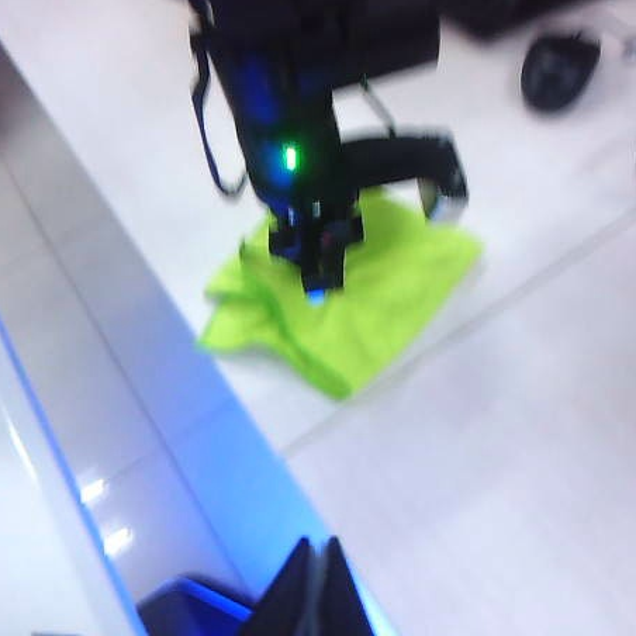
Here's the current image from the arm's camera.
axial distance tip to the rag @ x=353, y=299	0.325 metres
